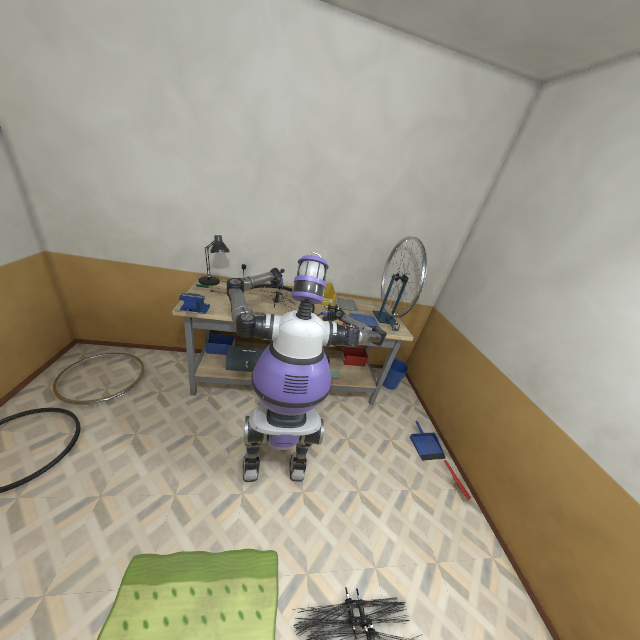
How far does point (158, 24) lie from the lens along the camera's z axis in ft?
4.678

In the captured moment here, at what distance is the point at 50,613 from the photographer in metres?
1.084

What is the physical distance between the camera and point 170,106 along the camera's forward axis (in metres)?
1.611

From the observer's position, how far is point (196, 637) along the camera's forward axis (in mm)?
1106

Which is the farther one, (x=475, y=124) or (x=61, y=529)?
(x=475, y=124)

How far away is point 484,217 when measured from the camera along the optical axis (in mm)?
2118

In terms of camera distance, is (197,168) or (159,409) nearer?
(197,168)

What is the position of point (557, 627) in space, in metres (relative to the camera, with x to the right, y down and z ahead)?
(1.261, 1.632, 1.324)

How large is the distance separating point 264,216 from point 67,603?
238.5 cm

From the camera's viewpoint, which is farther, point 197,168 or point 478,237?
point 478,237

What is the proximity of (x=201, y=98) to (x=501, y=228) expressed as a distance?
231.6 centimetres

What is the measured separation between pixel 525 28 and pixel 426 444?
2779mm

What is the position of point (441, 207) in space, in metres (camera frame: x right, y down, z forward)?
(1.036, -0.959, 2.126)

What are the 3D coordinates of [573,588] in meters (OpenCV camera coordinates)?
(1.300, 1.377, 1.279)

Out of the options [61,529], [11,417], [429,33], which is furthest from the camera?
[11,417]

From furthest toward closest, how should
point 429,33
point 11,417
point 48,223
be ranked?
point 48,223 → point 11,417 → point 429,33

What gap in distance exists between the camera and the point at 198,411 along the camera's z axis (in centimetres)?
205.0

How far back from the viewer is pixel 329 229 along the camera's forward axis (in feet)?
6.955

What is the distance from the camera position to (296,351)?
3.849 feet

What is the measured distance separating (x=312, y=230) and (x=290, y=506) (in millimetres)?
2025

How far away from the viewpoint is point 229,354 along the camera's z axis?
7.083 feet

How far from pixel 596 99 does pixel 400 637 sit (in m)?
3.049

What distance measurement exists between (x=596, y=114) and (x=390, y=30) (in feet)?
4.266
